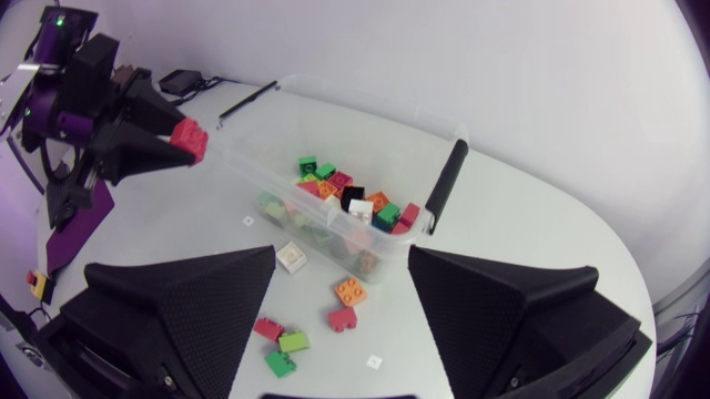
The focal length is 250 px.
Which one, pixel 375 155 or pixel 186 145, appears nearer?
pixel 186 145

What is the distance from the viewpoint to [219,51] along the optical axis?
731 millimetres

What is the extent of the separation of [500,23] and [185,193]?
68.5cm

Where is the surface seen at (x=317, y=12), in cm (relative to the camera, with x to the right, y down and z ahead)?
(-6.2, -39.9, 47.6)

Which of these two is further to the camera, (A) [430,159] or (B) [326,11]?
(B) [326,11]

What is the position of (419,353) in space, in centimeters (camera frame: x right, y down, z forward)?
(9.5, 21.1, 26.0)

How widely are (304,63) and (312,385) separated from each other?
2.233ft

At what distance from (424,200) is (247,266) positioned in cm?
32.1

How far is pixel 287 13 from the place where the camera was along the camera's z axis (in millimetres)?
511

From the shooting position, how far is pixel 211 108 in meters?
0.679

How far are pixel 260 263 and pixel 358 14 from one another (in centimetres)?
52.7

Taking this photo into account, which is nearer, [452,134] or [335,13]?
[452,134]

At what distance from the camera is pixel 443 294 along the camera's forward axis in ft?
0.250

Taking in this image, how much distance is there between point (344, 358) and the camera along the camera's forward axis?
0.861ft

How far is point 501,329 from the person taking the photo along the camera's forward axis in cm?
4.5

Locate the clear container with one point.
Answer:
[377, 105]

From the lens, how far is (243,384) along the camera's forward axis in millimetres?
233

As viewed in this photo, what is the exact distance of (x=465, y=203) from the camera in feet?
1.346
